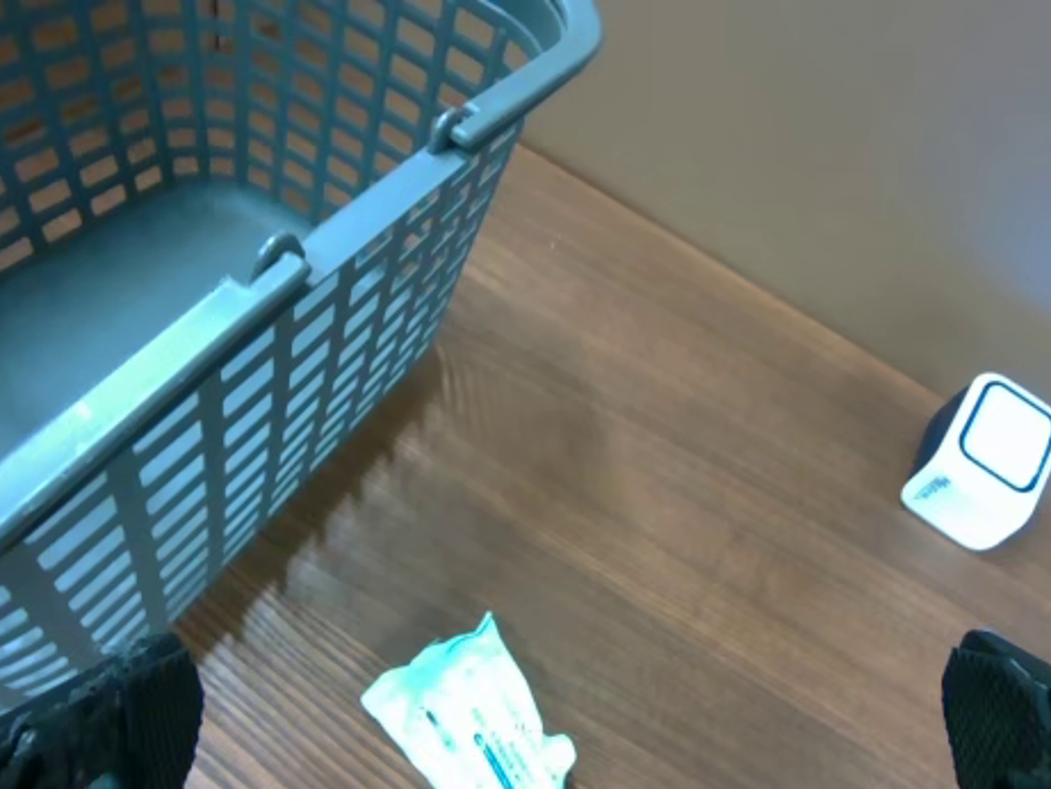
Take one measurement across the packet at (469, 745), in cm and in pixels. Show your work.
Real span ≈ 6.8 cm
Opposite edges: (425, 774), (535, 705)
Span in pixels = sqrt((535 - 425)^2 + (774 - 705)^2) = 130 px
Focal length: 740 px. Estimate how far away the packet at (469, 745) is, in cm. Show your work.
Distance from the camera = focal length * real span / span in pixels = 740 * 6.8 / 130 = 38.7 cm
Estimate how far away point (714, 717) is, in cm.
47.4
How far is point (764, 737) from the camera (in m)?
0.48
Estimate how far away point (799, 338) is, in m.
0.72
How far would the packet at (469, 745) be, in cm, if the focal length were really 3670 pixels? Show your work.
Distance from the camera = focal length * real span / span in pixels = 3670 * 6.8 / 130 = 192.0 cm
